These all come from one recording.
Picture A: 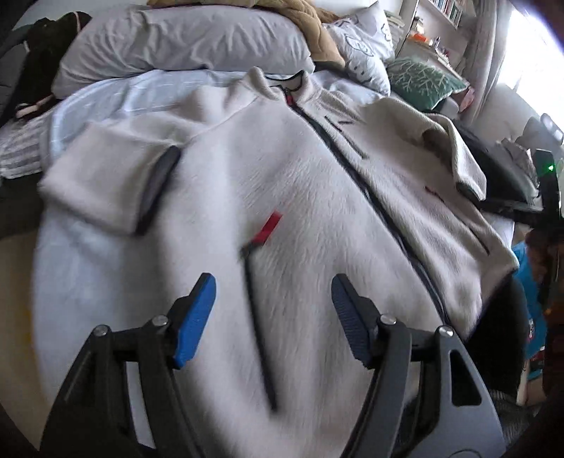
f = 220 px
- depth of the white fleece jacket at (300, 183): 27 cm
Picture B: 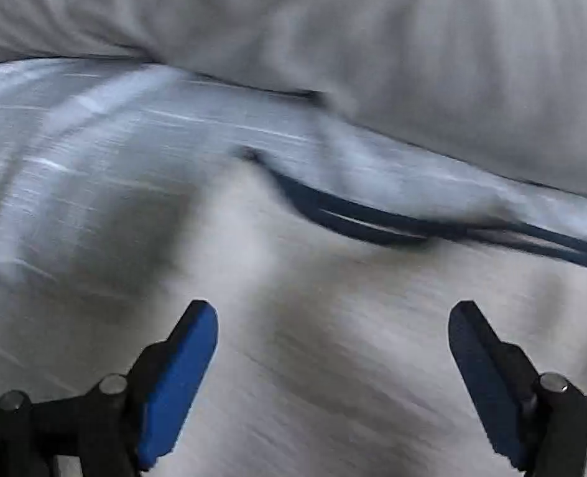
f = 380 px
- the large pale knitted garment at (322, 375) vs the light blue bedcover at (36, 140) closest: the large pale knitted garment
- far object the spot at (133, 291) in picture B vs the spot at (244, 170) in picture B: the spot at (244, 170) in picture B
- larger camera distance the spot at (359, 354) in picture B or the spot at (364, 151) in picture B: the spot at (364, 151) in picture B
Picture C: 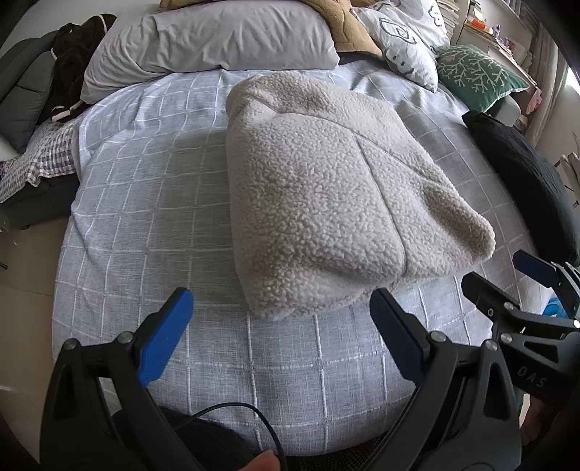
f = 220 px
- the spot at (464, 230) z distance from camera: 17 cm
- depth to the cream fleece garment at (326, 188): 17 cm
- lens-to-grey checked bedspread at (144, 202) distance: 26 cm
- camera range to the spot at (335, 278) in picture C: 15 cm
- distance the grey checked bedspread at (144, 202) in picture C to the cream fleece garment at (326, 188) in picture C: 24 cm
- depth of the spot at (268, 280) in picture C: 15 cm
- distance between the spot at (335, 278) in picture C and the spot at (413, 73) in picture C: 72 cm
